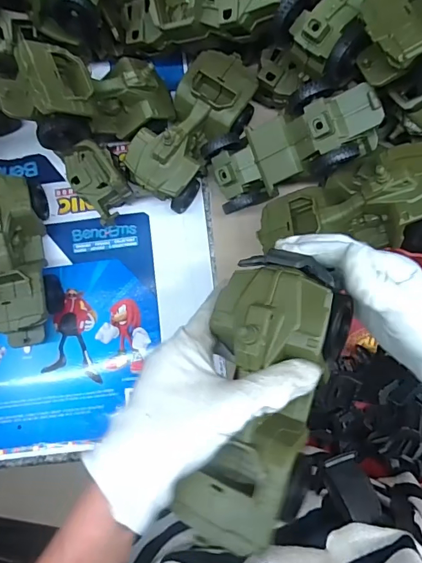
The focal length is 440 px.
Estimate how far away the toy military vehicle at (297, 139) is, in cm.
46.1
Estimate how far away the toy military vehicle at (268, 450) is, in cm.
28.8
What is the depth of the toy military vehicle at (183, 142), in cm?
51.5
